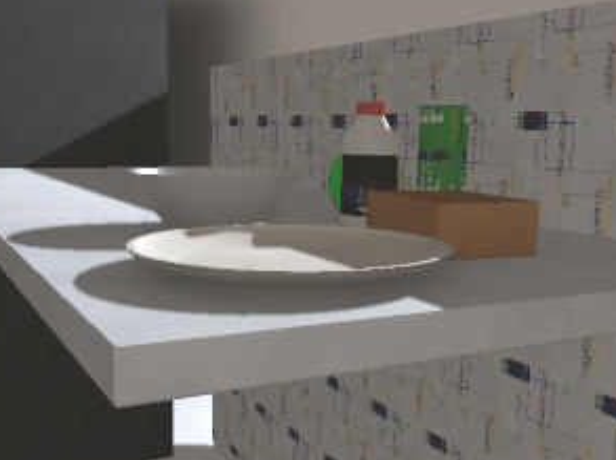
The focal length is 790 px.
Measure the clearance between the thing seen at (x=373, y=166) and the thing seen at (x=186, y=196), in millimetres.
37
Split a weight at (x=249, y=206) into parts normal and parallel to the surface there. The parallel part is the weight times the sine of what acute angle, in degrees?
53
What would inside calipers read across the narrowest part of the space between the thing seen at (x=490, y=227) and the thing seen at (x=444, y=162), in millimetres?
63
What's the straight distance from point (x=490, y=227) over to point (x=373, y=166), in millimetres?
188
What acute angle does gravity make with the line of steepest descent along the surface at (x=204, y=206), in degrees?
37
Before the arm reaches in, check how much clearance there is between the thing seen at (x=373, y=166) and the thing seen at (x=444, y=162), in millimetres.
32
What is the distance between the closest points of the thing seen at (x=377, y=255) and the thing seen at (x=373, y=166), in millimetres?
120
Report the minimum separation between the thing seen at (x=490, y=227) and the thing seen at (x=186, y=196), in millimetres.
79
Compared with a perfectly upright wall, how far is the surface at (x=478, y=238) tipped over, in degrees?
0
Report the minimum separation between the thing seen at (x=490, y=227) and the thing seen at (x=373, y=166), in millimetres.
53
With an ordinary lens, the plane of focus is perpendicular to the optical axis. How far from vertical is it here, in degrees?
7
